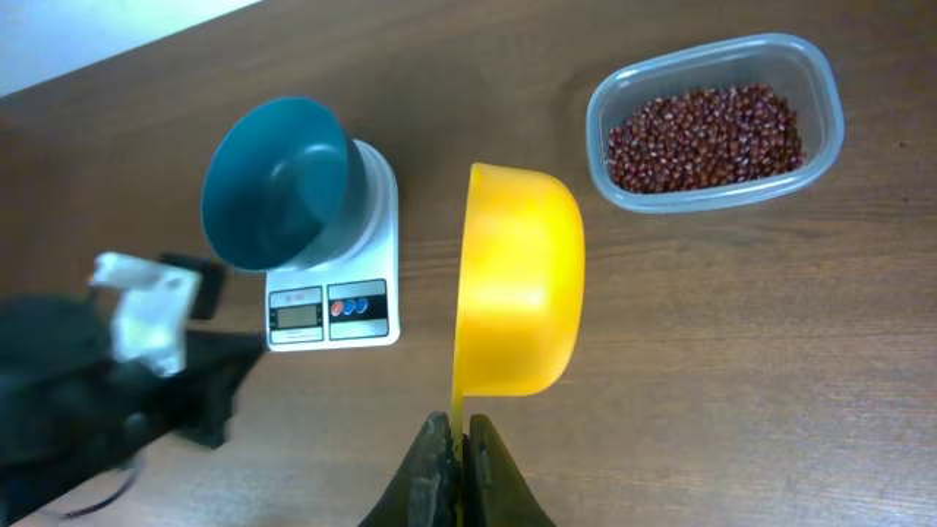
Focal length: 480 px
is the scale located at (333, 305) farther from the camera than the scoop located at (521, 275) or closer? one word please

Farther.

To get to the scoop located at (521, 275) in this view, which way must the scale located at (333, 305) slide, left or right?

Right.

